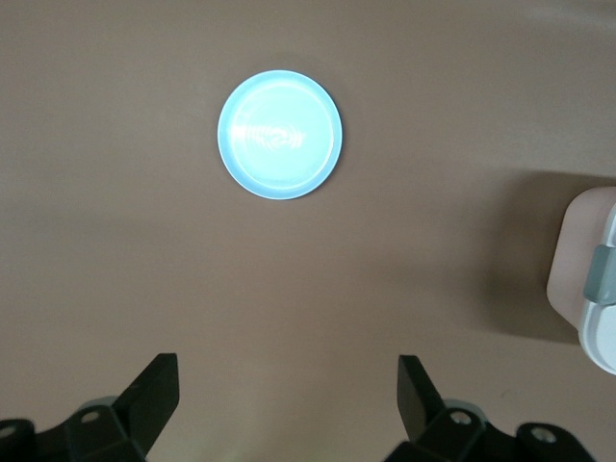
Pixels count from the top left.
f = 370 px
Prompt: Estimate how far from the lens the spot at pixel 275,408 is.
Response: 65.3 cm

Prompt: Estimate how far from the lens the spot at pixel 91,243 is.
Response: 62.8 cm

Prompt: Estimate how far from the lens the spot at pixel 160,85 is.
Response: 56.8 cm

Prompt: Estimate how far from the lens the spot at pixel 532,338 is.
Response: 58.7 cm

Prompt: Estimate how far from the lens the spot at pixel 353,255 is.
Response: 58.9 cm

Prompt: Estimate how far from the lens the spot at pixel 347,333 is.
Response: 61.5 cm

